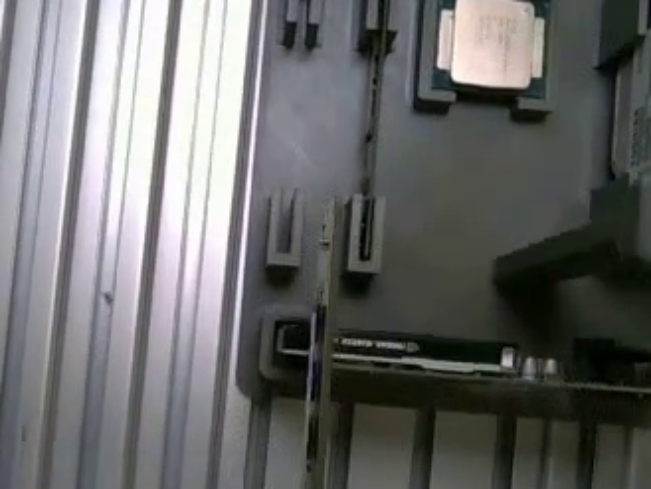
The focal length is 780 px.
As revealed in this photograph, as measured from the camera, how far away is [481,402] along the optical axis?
373mm

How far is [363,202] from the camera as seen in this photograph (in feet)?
1.166

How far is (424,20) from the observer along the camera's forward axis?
382mm

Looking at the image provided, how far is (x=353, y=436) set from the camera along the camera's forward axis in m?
0.367

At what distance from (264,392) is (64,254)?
0.379ft

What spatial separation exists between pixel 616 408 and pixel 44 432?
27.3 centimetres

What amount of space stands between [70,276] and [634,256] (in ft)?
0.795

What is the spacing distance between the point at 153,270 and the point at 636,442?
0.247m

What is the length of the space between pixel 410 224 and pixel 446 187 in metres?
0.025

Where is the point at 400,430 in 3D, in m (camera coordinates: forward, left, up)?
(0.370, -0.036, -0.089)

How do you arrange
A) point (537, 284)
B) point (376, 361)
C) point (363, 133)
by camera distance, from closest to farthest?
point (376, 361), point (537, 284), point (363, 133)

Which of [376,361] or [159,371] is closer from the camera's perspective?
[376,361]

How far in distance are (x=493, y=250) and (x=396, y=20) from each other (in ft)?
0.386

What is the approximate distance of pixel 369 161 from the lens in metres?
0.374

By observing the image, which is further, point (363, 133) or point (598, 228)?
point (363, 133)

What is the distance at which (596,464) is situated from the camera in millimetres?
379

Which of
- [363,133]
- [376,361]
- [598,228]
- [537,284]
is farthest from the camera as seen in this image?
[363,133]

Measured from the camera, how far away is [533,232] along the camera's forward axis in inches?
15.07

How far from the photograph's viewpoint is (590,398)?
380 mm

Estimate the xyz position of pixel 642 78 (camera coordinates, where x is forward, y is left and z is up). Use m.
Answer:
(0.366, -0.137, 0.071)

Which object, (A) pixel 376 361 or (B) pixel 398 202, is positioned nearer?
(A) pixel 376 361

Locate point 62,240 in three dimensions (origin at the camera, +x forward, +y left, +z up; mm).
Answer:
(363, 125, 2)

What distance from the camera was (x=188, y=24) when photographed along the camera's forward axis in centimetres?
38.9
